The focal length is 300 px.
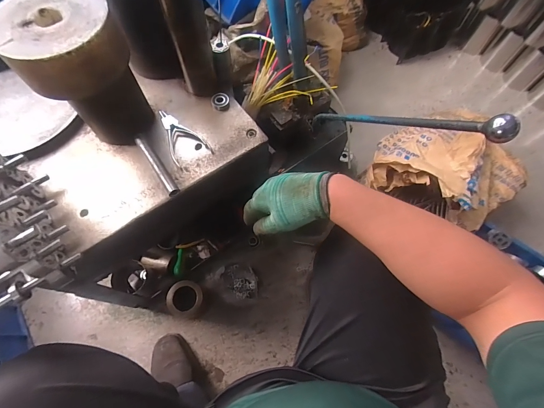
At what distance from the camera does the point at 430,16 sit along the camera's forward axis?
120.6 cm

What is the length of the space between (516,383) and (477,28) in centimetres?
154.8

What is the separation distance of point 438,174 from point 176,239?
2.528 ft

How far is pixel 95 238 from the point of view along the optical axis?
49.2cm

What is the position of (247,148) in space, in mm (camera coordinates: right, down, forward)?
(-47, -105, 563)

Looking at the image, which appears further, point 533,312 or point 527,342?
point 533,312

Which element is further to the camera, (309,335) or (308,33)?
(308,33)

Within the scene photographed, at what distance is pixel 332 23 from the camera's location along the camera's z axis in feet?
3.587

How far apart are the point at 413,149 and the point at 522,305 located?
623mm

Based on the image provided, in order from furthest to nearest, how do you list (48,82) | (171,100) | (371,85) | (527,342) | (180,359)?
(371,85) > (180,359) > (171,100) > (48,82) > (527,342)

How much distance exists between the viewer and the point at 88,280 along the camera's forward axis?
557 mm

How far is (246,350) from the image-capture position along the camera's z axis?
829 mm

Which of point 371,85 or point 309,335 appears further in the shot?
point 371,85

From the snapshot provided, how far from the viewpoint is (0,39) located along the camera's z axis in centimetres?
36.1

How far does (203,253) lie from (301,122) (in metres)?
0.495

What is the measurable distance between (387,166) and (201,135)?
22.39 inches

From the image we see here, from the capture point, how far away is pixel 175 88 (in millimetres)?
623

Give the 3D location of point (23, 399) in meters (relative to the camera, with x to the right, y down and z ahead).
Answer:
(-0.293, 0.231, 0.351)

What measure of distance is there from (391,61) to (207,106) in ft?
3.399

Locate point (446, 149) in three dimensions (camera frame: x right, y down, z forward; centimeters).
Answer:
(51.5, -16.0, 88.0)

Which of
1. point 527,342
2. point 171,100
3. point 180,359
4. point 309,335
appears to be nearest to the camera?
point 527,342

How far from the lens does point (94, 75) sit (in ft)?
1.277

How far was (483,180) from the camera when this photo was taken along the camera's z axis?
0.885 meters
